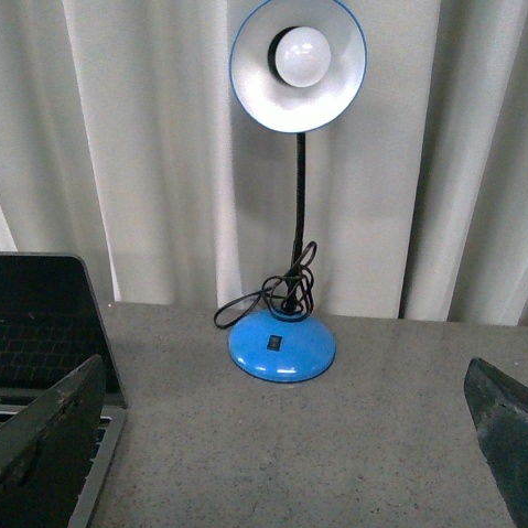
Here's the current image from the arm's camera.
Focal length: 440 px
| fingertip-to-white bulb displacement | 43 millimetres right / 40 millimetres up / 336 millimetres forward. |
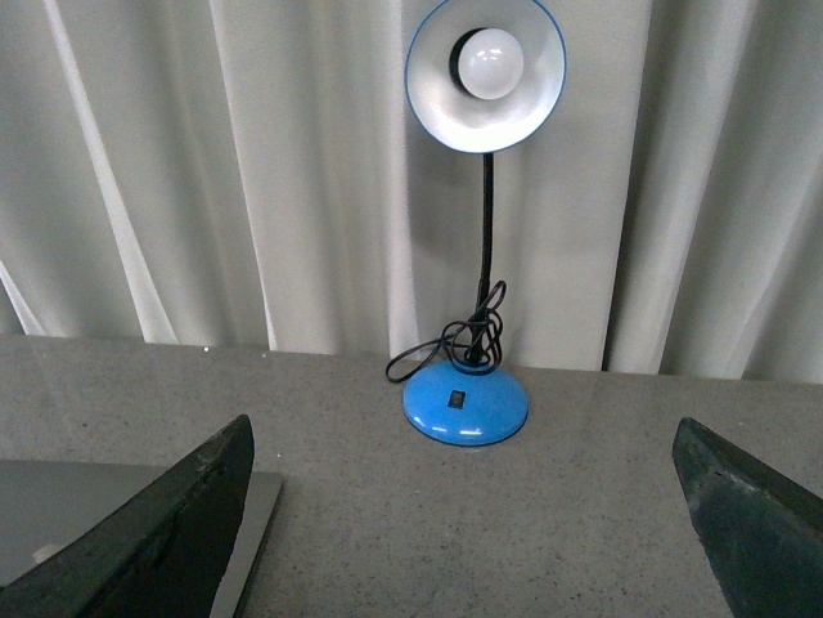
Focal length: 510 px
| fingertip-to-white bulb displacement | 47 millimetres right / 43 millimetres up / 336 millimetres forward. |
